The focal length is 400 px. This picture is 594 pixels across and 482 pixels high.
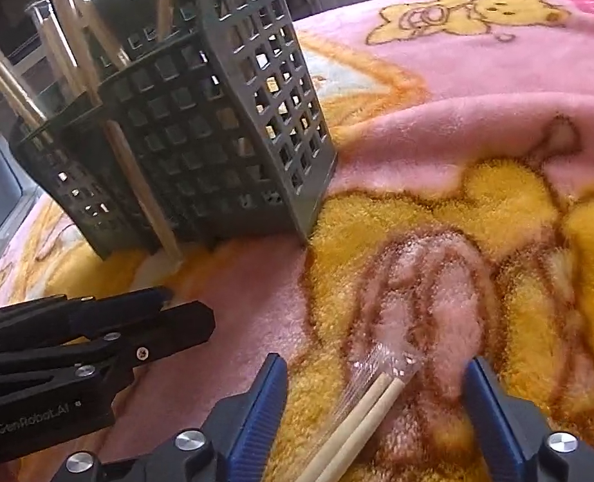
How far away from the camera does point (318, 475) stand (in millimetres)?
108

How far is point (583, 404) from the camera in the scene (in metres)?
0.09

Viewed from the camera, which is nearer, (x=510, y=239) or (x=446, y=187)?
(x=510, y=239)

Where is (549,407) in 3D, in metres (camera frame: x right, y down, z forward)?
(0.073, 0.050, 0.092)

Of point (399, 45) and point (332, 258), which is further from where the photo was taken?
point (399, 45)

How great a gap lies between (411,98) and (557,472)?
9.12 inches

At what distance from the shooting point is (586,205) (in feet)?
0.43

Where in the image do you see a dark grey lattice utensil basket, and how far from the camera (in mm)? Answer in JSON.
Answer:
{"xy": [226, 121], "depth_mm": 149}

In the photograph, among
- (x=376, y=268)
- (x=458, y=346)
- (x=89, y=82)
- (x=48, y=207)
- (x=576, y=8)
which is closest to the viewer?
(x=458, y=346)

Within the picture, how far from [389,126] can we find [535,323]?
0.447ft

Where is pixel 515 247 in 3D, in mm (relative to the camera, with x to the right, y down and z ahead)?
(83, 2, 135)

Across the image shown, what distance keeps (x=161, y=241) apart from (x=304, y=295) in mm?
98

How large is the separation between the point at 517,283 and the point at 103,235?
0.25 metres

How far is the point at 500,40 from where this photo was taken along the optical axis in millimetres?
263

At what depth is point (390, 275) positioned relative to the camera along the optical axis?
152mm

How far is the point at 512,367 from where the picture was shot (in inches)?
4.17

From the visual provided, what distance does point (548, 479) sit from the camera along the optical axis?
56 millimetres

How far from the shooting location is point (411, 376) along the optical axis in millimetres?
119
